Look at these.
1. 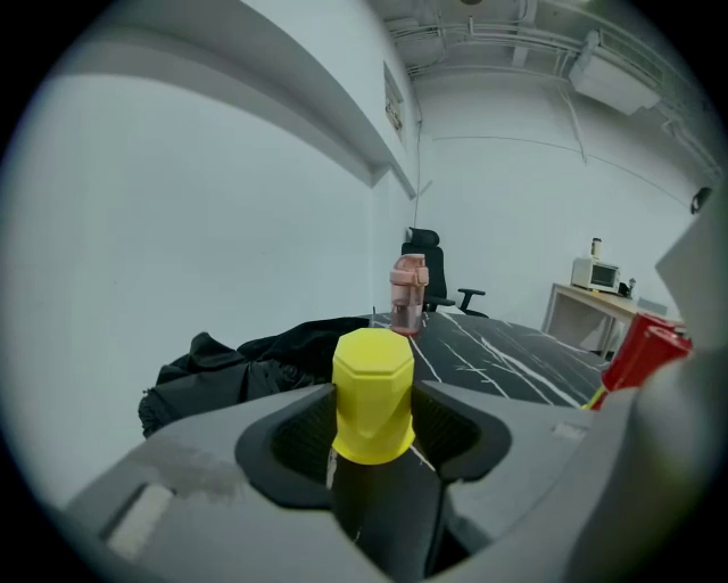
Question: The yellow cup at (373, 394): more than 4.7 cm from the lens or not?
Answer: yes

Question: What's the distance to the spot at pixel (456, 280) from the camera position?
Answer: 153.7 cm

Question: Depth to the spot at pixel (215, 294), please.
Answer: 31.5 cm

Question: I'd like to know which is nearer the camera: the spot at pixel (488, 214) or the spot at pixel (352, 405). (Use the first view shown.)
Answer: the spot at pixel (352, 405)

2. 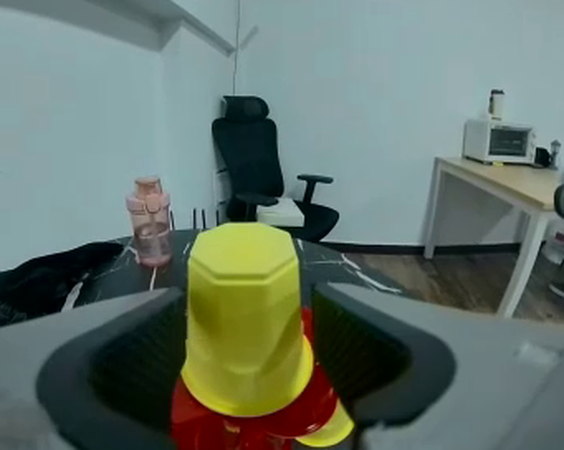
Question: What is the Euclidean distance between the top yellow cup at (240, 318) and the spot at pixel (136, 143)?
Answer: 97.4 cm

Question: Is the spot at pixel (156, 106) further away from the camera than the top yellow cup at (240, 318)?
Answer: yes

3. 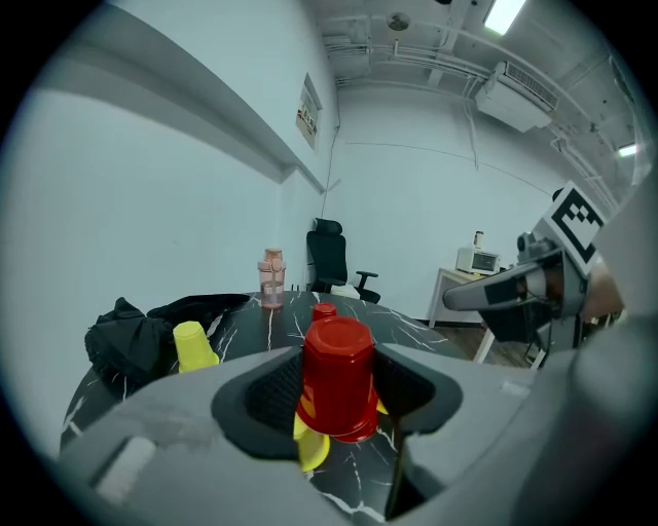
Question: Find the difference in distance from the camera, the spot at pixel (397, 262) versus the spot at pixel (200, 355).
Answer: 149.0 cm

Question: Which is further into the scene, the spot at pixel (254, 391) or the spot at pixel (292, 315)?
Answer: the spot at pixel (292, 315)

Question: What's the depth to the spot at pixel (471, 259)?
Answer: 126.6 cm

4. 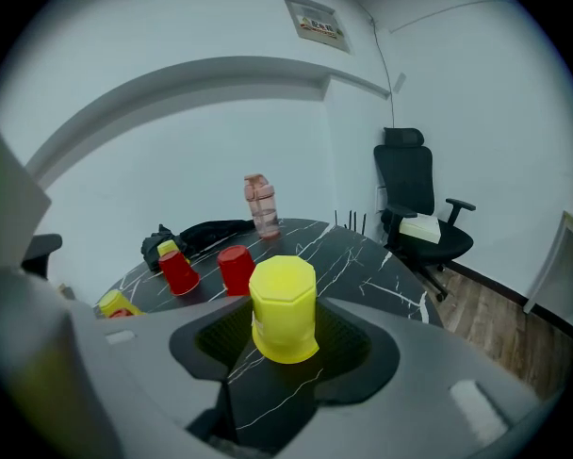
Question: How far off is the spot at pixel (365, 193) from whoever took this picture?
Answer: 95.7 cm

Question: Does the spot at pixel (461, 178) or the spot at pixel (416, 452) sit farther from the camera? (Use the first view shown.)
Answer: the spot at pixel (461, 178)

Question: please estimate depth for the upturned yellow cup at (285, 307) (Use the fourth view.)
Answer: 9.0 cm

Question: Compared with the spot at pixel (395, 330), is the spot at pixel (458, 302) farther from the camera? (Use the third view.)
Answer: no

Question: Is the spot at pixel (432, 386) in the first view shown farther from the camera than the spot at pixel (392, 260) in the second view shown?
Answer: no

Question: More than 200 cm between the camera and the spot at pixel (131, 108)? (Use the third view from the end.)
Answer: no

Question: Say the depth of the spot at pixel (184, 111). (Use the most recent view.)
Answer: 46.8 cm

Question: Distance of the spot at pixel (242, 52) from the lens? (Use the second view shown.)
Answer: 140.6 cm

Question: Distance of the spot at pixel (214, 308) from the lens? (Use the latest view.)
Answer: 7.5 cm

